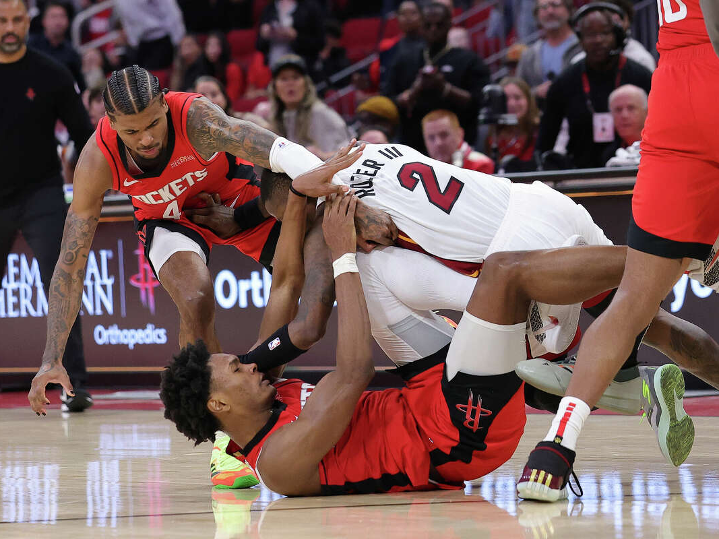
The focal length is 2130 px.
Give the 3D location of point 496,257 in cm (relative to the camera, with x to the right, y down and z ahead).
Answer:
(41, -4, 633)

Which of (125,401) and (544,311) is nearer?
(544,311)

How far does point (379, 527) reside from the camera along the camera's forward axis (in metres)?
5.30

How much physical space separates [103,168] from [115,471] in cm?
122

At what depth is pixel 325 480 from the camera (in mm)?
6527

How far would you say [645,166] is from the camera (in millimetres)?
6098

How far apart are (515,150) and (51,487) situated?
881 centimetres

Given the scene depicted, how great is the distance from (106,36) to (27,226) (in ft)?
43.8

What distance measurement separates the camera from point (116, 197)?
15140mm

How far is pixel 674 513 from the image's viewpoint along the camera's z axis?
215 inches

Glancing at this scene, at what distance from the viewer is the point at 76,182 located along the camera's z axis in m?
8.55

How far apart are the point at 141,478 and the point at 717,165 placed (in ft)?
8.93

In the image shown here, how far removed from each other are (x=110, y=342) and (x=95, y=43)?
1143 centimetres

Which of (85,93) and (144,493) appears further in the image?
(85,93)

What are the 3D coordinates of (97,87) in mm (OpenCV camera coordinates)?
(-2312, -1607, 18749)

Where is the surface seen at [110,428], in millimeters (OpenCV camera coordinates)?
(-1334, 855, 11406)

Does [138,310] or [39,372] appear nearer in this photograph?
[39,372]

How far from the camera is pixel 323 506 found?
6117mm

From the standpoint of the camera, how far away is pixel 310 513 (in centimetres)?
588

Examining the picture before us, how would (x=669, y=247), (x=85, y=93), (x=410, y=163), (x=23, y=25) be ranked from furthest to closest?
(x=85, y=93)
(x=23, y=25)
(x=410, y=163)
(x=669, y=247)

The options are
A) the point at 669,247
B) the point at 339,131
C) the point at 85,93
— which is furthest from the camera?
the point at 85,93

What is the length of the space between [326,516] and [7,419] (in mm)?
7427

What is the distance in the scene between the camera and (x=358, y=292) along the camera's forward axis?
6.61 meters
